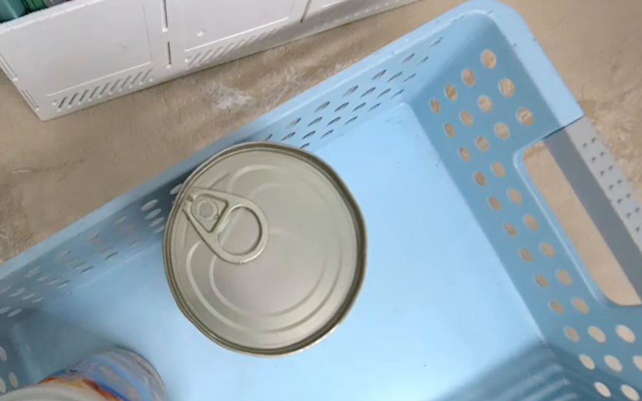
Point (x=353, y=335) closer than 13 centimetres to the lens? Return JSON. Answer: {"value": false}
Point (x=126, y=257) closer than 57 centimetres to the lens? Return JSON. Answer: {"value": true}
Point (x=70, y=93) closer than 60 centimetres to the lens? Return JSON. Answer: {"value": true}
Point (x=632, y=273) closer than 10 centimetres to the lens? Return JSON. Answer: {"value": false}
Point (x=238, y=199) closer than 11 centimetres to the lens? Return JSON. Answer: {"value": false}
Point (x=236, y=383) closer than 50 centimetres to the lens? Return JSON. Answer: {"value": true}
